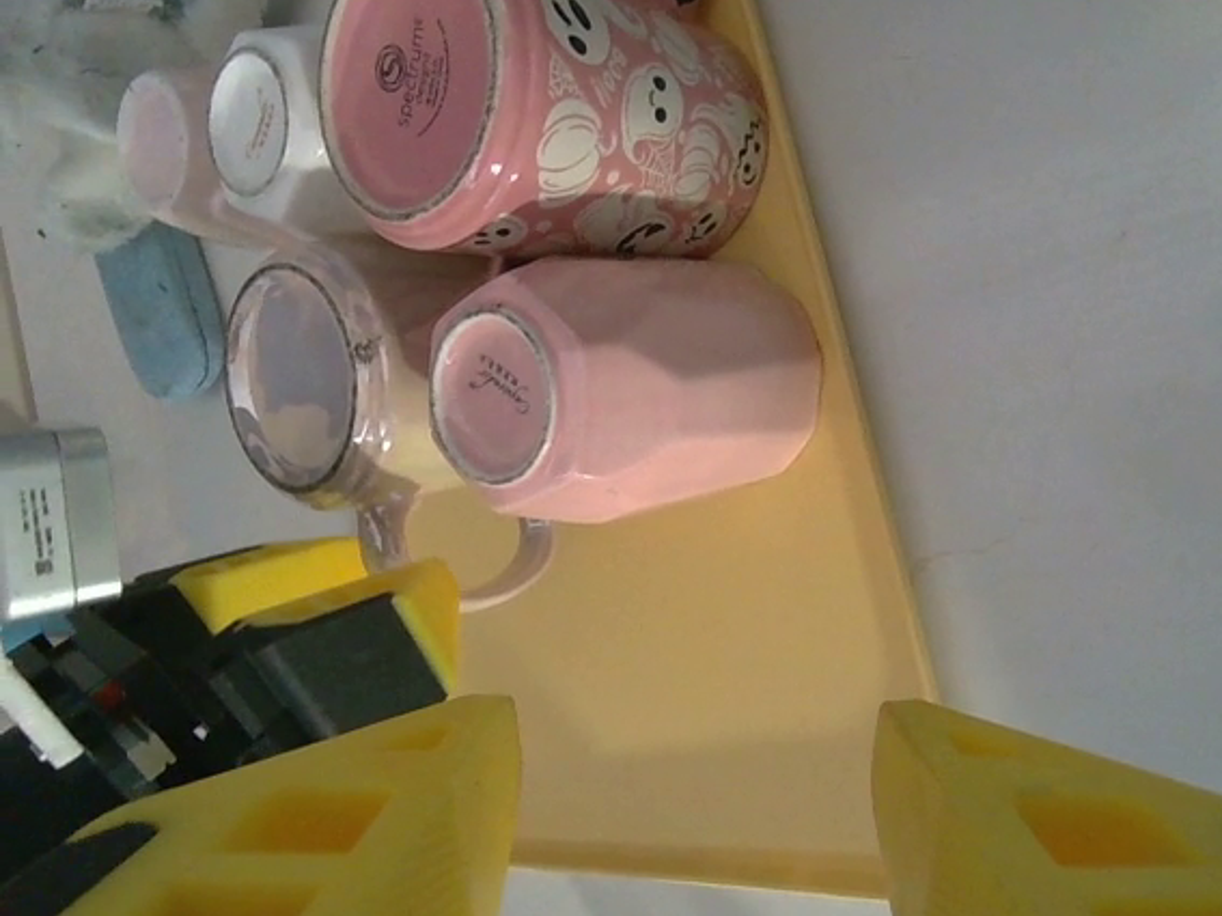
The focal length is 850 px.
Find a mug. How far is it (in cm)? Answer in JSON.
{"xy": [524, 108], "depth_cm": 20.2}
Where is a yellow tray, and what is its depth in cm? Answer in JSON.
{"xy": [705, 654], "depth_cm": 32.7}
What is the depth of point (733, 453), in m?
0.256
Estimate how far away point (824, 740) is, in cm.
30.2
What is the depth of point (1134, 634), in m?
0.244
